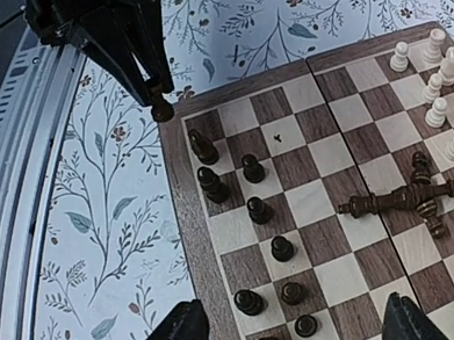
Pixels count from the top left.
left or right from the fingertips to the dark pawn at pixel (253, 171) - left
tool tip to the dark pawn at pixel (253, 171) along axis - 7.2 inches
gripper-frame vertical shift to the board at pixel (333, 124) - down: 2.2 inches
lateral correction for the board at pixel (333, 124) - right
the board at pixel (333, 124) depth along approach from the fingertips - 8.8 inches
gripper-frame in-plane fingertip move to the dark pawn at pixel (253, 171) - left: 1.0 inches; down: 2.9 inches
